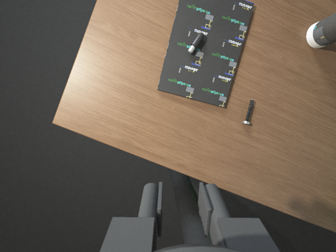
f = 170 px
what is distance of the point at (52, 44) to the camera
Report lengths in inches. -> 43.5 inches.
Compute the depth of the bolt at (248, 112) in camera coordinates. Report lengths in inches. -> 14.6 inches.
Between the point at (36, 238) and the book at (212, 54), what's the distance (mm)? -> 1692 millimeters.
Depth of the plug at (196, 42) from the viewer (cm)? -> 33.3 centimeters.
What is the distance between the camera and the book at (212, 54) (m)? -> 0.352 meters.
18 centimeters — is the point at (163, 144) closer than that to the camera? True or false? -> False.
